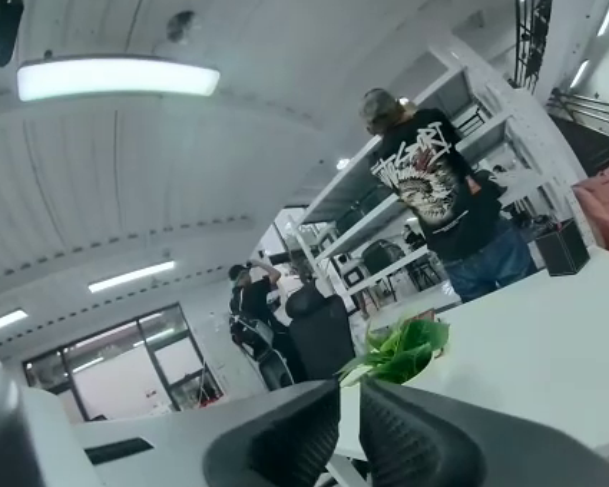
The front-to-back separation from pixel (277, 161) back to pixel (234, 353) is 1.12 m.
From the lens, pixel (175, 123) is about 1.87 m away.
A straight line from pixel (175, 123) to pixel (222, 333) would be 3.86 m long.
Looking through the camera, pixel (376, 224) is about 2.01 m away.
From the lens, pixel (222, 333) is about 4.32 m away.
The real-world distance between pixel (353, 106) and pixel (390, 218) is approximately 1.44 m.
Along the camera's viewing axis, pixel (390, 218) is 2.14 m out.
